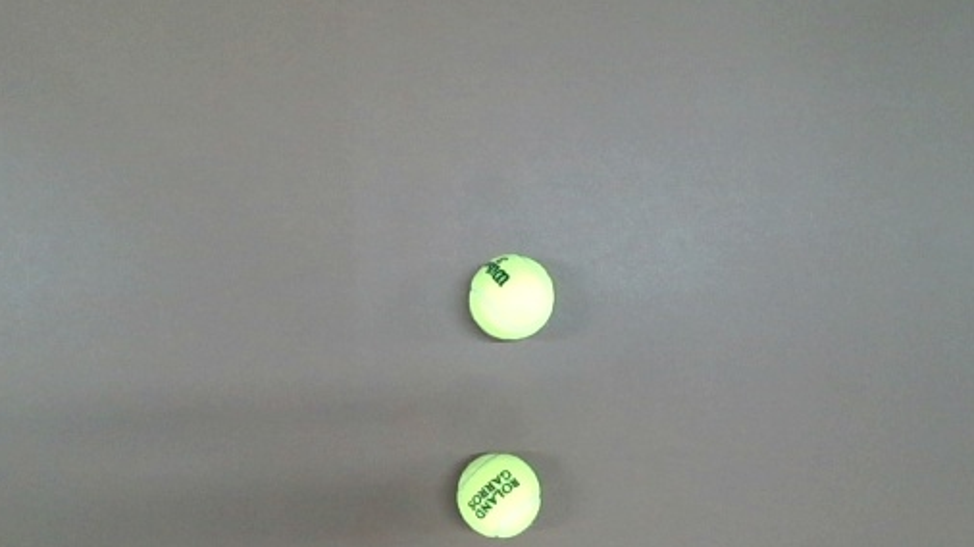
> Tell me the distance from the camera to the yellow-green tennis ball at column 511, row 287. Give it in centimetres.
about 57.0 cm
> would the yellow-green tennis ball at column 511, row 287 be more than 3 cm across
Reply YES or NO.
YES
